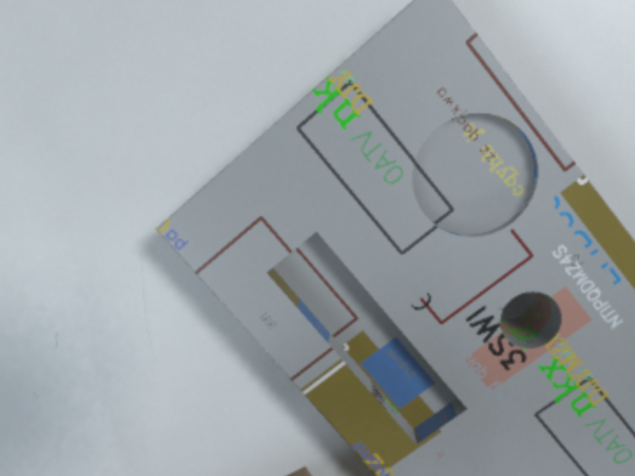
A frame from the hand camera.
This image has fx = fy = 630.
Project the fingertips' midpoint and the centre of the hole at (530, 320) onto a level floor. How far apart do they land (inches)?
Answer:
2
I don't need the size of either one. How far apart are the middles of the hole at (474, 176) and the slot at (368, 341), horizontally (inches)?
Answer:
2
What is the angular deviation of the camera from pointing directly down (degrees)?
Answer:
11
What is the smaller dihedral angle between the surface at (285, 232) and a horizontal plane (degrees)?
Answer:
0
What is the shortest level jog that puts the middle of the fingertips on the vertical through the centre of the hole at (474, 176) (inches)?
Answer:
3
